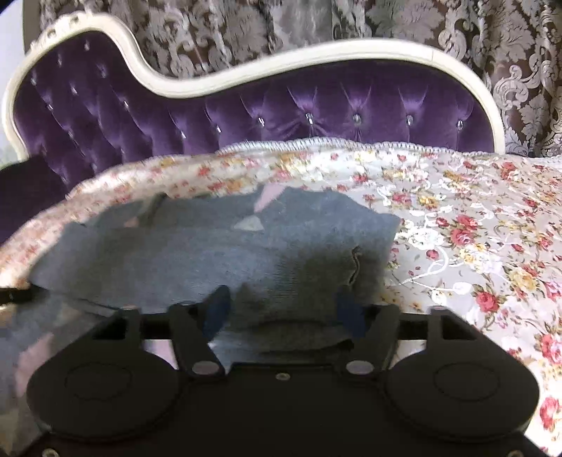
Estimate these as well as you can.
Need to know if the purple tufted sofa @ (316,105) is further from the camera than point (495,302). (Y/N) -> Y.
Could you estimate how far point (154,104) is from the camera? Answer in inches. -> 19.1 in.
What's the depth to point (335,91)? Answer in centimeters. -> 38.8 cm.
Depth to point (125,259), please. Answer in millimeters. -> 228 mm.
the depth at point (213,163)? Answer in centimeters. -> 39.1 cm.
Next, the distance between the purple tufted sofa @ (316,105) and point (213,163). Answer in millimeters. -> 197 mm.
